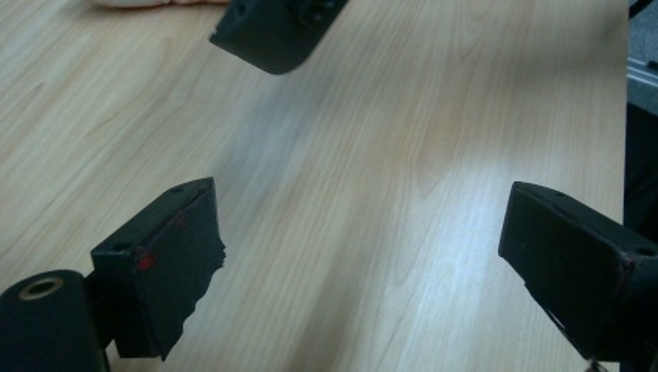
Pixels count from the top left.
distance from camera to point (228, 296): 18.8 cm.
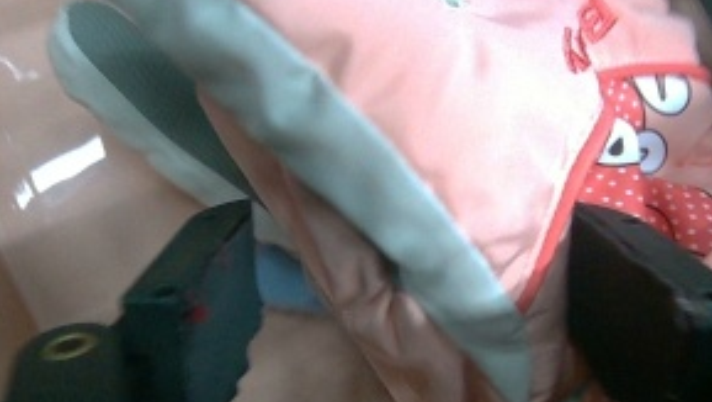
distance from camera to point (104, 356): 6.5 cm.
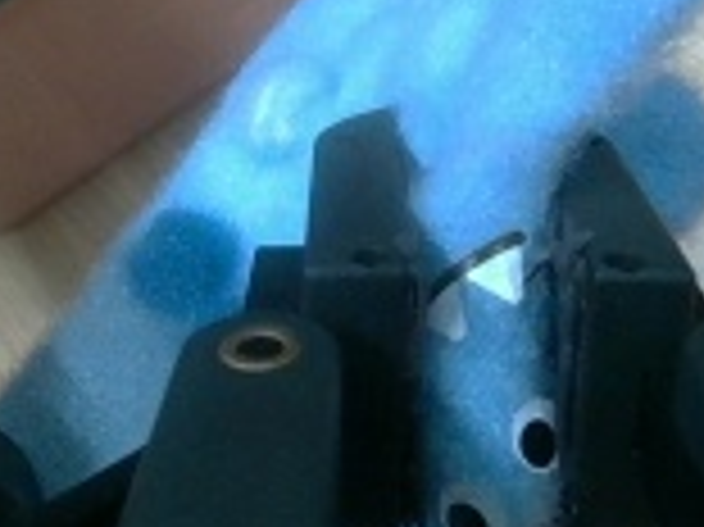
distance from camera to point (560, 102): 8.6 cm.
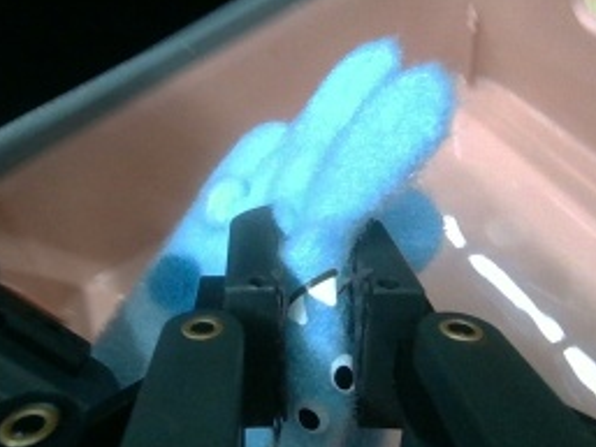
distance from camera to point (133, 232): 22.9 cm.
